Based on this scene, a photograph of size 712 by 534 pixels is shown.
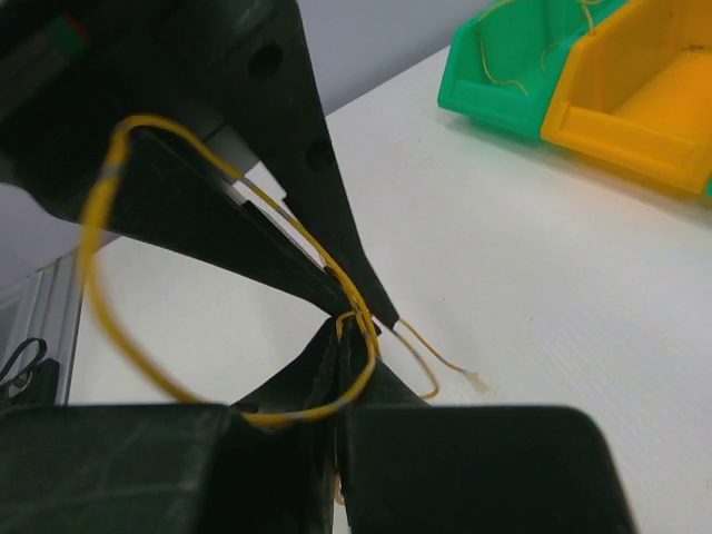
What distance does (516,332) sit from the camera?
278 mm

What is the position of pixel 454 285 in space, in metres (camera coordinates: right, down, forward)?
(0.069, 0.011, 0.317)

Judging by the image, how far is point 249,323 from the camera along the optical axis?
36.6cm

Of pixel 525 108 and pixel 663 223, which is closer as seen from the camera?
pixel 663 223

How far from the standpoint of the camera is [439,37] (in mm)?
550

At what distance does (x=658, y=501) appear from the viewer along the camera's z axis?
201 mm

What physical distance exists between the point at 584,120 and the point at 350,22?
31.0 centimetres

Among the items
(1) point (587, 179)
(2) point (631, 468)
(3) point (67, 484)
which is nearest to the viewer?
(3) point (67, 484)

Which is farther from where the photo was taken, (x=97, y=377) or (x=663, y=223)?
(x=97, y=377)

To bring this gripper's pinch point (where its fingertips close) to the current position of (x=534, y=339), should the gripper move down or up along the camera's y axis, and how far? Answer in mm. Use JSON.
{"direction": "down", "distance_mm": 24}

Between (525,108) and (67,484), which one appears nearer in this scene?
(67,484)

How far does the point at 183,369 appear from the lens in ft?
1.18

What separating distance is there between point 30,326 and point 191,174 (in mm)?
496

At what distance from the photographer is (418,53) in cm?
55.4

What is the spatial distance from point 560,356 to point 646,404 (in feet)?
0.16

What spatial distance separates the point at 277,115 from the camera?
94 mm

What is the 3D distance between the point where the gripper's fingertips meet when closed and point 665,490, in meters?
0.18

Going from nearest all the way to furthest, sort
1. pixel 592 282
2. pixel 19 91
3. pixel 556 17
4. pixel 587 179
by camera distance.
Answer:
pixel 19 91
pixel 592 282
pixel 587 179
pixel 556 17

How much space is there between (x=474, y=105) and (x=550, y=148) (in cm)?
7.5

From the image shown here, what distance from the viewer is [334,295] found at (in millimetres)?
137

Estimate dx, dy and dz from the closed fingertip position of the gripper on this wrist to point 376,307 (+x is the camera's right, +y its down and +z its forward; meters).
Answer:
(0.012, -0.007, 0.001)

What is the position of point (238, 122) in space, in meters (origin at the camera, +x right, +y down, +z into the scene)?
(-0.025, -0.030, 0.090)

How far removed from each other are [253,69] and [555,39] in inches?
18.93

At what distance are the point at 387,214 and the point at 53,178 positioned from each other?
32.5cm

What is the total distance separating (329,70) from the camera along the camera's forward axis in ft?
1.72

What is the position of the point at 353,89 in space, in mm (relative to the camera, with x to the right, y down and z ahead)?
(-6, -227, 551)

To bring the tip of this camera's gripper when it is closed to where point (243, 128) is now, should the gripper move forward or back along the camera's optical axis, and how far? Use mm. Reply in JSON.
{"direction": "back", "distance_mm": 58}
